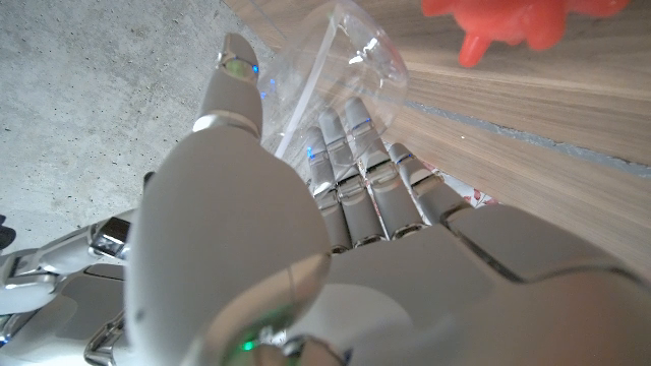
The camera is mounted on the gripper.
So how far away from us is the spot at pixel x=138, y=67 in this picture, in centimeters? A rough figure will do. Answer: 57
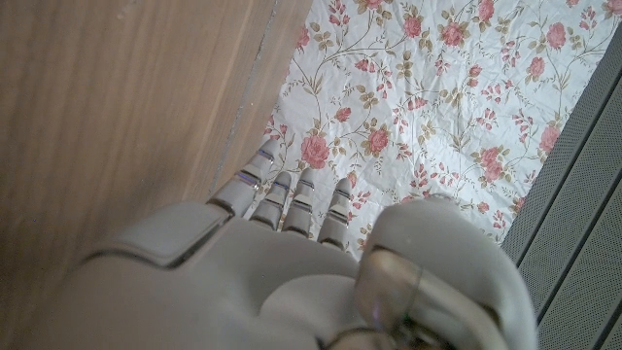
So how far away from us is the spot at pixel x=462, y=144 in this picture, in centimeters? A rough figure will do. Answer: 64
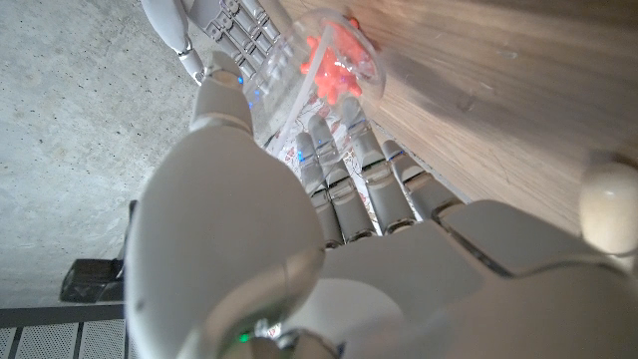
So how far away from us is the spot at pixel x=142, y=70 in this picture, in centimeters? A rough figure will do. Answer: 70
